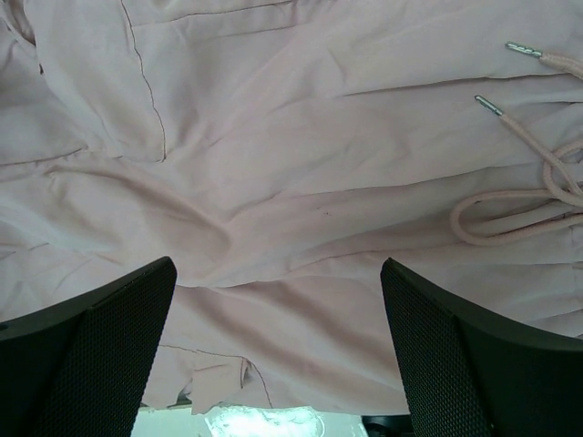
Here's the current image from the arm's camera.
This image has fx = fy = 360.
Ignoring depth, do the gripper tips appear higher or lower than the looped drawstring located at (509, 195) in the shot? lower
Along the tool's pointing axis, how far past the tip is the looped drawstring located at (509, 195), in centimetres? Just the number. 7.3
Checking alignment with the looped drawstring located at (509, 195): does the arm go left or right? right
